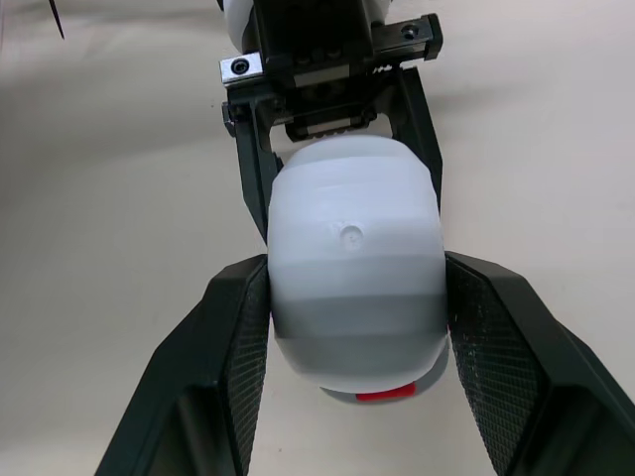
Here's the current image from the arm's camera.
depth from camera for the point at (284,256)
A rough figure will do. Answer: Looks like 9 cm.
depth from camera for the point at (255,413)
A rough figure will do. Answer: Looks like 8 cm.
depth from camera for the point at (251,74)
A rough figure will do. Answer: Looks like 14 cm.
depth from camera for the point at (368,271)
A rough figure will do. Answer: Looks like 8 cm.
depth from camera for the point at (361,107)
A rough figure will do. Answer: Looks like 16 cm.
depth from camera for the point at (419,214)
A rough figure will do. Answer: Looks like 9 cm.
